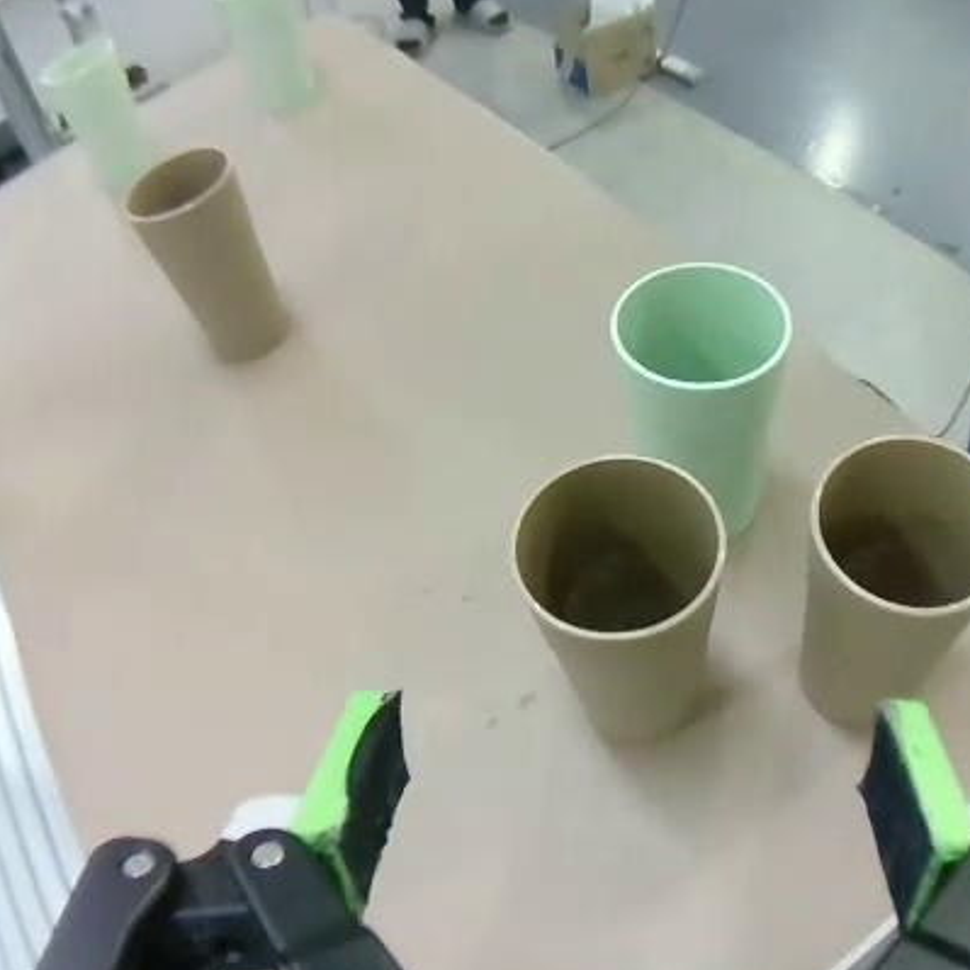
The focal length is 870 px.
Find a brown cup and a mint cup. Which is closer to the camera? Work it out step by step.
Brown cup: at (185, 210), depth: about 54.2 cm
Mint cup: at (701, 331), depth: about 47.5 cm
Comparison: 47.5 < 54.2
Closer to the camera: mint cup
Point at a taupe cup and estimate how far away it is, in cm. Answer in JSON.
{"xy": [618, 540], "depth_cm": 41.0}
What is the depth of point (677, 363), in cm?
48.5
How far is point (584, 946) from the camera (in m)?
0.394
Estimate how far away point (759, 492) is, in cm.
51.6
